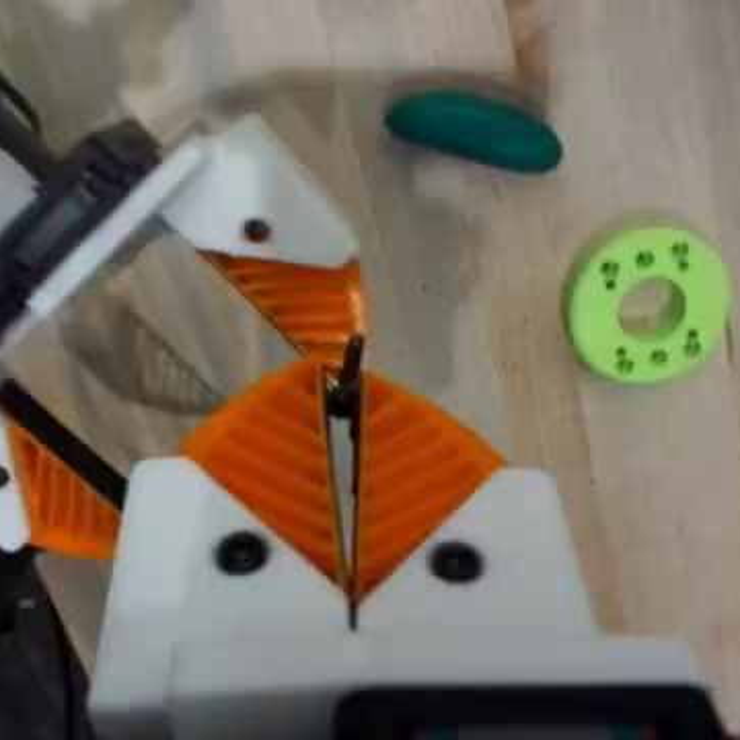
<question>Where in the image can you see any white wedge mount?</question>
<answer>(257, 208)</answer>
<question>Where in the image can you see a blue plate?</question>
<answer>There isn't a blue plate in this view.</answer>
